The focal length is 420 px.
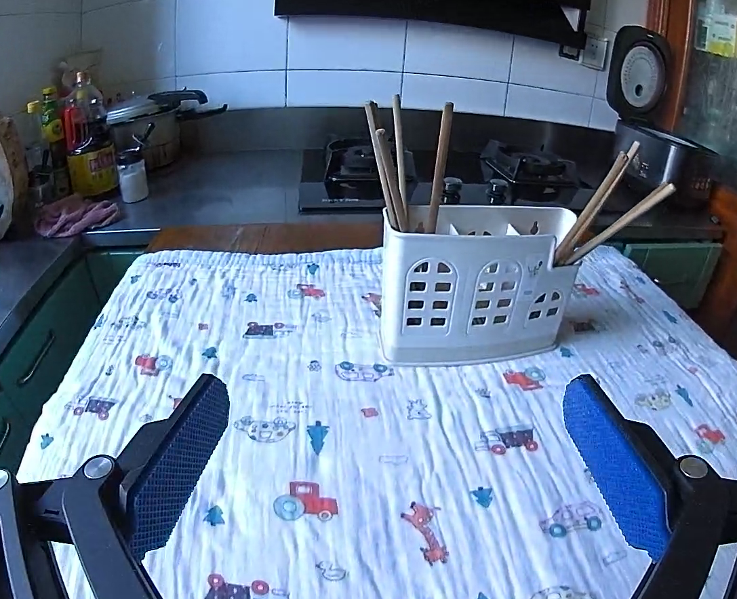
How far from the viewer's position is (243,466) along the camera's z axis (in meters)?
0.30

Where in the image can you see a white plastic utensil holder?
[477, 291]

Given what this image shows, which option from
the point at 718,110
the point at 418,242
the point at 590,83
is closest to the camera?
the point at 418,242

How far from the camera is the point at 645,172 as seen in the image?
0.90 meters

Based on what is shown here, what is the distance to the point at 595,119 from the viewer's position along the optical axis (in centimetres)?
116.4

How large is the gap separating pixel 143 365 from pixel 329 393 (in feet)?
0.65

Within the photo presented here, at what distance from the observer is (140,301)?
0.48 meters

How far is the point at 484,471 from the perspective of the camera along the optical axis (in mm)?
302

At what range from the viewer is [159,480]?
75 millimetres

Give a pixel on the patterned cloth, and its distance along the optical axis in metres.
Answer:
[325, 433], 0.333 metres

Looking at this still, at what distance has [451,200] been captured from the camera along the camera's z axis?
83.9cm

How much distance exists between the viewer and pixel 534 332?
1.329 ft

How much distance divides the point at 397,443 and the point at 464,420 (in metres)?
0.06

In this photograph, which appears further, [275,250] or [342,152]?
[342,152]

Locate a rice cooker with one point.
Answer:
(657, 142)

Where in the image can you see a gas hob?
(453, 176)

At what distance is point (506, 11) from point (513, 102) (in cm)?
29.2

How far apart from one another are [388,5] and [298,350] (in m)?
0.94

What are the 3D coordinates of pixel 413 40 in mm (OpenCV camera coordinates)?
(116, -715, 996)

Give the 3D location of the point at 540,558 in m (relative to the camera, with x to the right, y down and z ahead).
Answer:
(0.115, 0.185, 0.234)

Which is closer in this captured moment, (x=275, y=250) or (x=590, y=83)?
(x=275, y=250)
